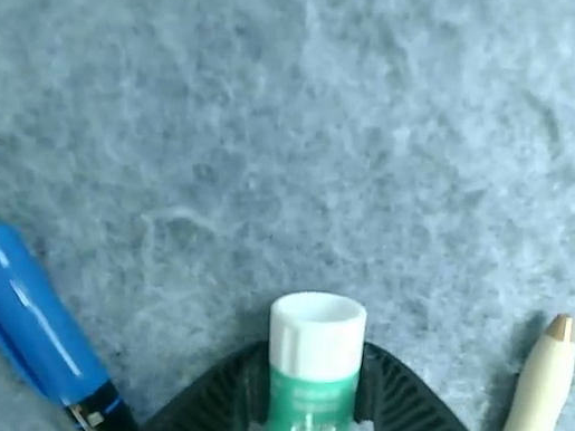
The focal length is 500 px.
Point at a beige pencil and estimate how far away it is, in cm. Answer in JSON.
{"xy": [547, 372], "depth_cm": 11.6}
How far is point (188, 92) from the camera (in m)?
0.102
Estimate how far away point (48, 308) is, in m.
0.104
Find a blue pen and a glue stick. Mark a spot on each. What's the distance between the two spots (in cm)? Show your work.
Blue pen: pixel (41, 339), depth: about 10.3 cm
Glue stick: pixel (317, 328), depth: about 9.8 cm
Gap across the image: about 5.6 cm
Depth gap = 10.3 - 9.8 = 0.5 cm
Straight-line distance = sqrt(gap across the image^2 + depth gap^2) = sqrt(5.6^2 + 0.5^2) = 5.6 cm
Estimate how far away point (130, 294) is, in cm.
11.2
